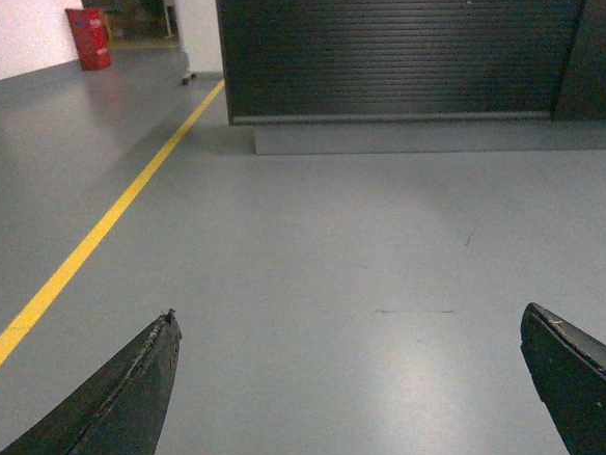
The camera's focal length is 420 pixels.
Q: distance between the spot at pixel (101, 378) and the spot at pixel (580, 363)? In centimetres, please. No need to be exact. Tell me briefly.
Answer: Estimated: 9cm.
Guess how far the spot at pixel (544, 358) is from the lens. In centimetres, please. No need to be exact. Tell me briefly.
Answer: Close to 9cm.
Is the checkout located at (405, 51) farther from the camera than the spot at pixel (401, 318), or is it the other way around? Tell me briefly.
Answer: The checkout located at (405, 51) is further.
Of the spot at pixel (143, 394) and the spot at pixel (456, 2), which has the smaller depth? Tell me briefly.
Answer: The spot at pixel (143, 394) is closest.
I want the one farther from the camera, the spot at pixel (580, 363) or the spot at pixel (563, 73). Tell me briefly.
Answer: The spot at pixel (563, 73) is farther.
Report the depth value at the spot at pixel (101, 378). In centimetres, please. No need to be exact. Tell me briefly.
Answer: It's roughly 8cm from the lens.
Please compute the straight-line distance between the checkout located at (405, 51) and the spot at pixel (563, 73). In centimetres, please. No need to be exact. Tell me briefly.
Answer: About 66cm, straight-line.
